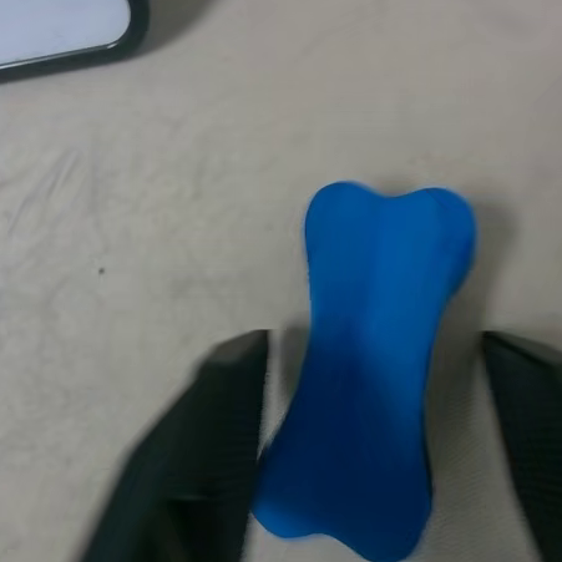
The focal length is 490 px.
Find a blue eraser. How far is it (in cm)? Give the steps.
Location: (344, 465)
Endpoints: (336, 539), (394, 197)
Size in the image = √((394 − 336)² + (539 − 197)²) = 347 px
True size ≈ 6.6 cm
Distance = focal length × true size / size in the image = 490 × 6.6 / 347 = 9.3 cm
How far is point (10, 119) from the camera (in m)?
0.14
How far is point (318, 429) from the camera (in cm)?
9.3
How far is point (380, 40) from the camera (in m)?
0.12
